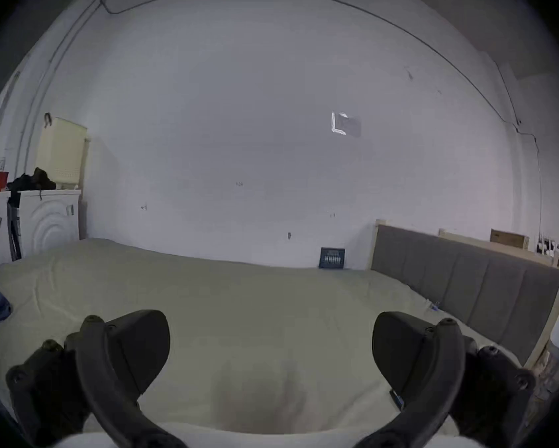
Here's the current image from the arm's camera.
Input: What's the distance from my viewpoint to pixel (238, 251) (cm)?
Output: The distance between the lens and pixel (238, 251) is 113.7 cm.
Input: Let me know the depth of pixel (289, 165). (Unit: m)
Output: The range from the camera to pixel (289, 165) is 1.125 m.
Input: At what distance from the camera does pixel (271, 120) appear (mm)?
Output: Pixel (271, 120) appears at a camera distance of 1079 mm.
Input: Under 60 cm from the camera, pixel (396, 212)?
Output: nope
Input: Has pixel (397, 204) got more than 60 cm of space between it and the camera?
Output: yep
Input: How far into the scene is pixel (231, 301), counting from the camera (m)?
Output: The estimated depth of pixel (231, 301) from the camera is 0.624 m.
